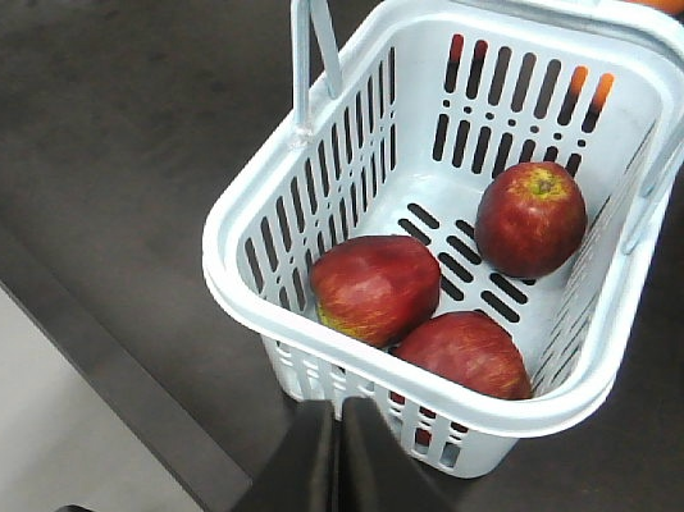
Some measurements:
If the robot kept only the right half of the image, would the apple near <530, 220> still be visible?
Yes.
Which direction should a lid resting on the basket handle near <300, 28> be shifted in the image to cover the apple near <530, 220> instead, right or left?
Right.
